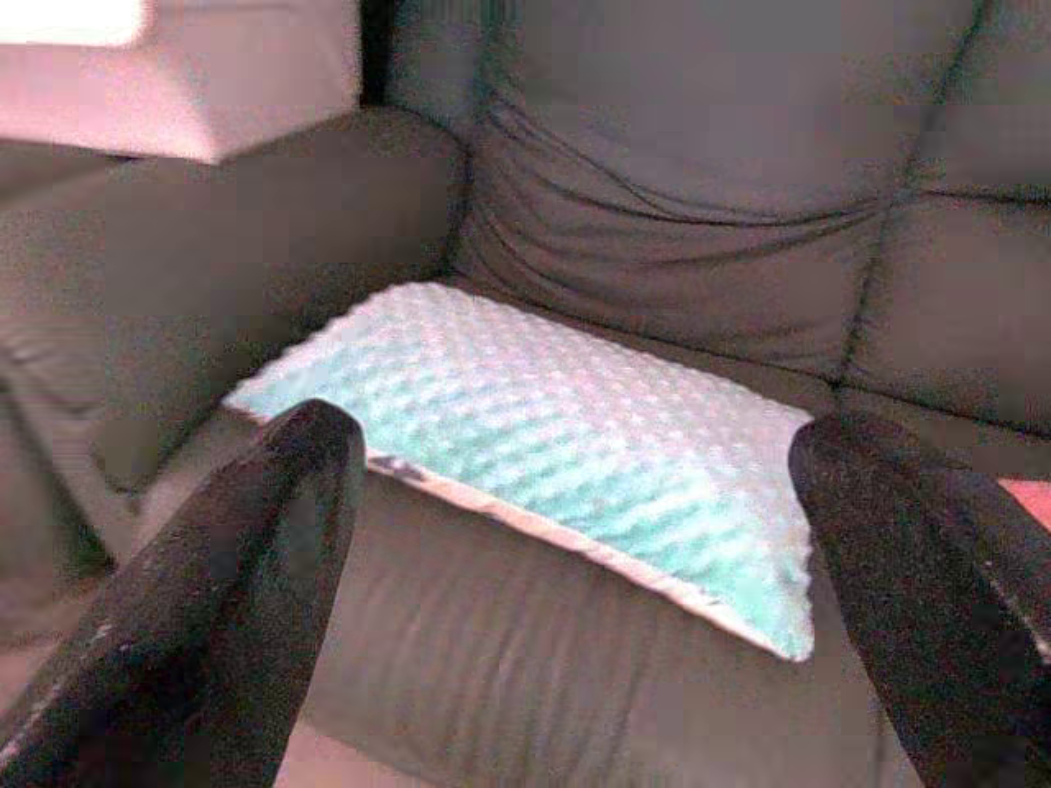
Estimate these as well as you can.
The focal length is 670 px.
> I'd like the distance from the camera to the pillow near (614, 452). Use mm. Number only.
451
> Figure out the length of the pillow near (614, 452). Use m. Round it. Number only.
0.39
